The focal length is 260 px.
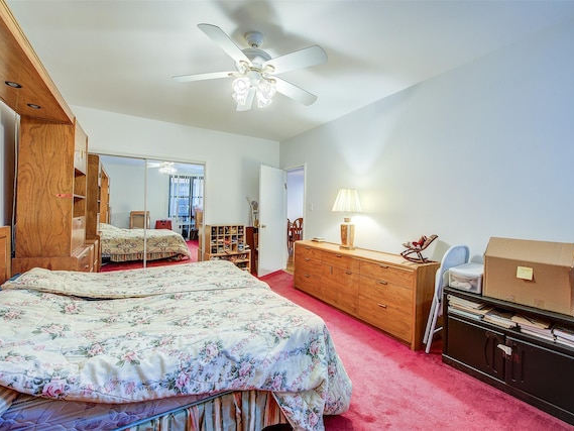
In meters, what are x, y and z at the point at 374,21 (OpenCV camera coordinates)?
(0.61, -1.35, 1.81)

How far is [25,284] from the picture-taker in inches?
59.9

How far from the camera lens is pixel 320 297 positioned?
3462 mm

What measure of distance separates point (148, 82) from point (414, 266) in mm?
3206

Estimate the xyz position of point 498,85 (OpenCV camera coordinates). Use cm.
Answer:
(176, -108, 216)

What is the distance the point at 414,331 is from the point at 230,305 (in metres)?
1.70

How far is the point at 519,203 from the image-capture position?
205cm

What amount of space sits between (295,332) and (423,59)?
2453 millimetres

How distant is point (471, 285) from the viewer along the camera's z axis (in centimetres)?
198

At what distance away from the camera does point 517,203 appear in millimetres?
2061

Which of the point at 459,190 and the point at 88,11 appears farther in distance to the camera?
the point at 459,190

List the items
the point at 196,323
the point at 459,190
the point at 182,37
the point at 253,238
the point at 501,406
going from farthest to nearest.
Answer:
the point at 253,238, the point at 459,190, the point at 182,37, the point at 501,406, the point at 196,323

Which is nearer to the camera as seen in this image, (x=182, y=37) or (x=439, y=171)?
(x=182, y=37)

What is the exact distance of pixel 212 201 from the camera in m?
4.49

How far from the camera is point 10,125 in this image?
6.90 ft

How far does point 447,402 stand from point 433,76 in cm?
277

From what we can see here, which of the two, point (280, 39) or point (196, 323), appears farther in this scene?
point (280, 39)

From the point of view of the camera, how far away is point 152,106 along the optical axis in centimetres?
340

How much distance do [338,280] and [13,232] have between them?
3.10 metres

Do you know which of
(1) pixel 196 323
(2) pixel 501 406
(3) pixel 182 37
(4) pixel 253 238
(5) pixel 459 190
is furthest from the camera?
(4) pixel 253 238

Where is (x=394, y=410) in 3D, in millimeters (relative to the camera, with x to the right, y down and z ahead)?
(675, 1218, 1628)

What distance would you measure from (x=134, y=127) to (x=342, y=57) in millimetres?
3150

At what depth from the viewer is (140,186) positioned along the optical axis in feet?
13.1
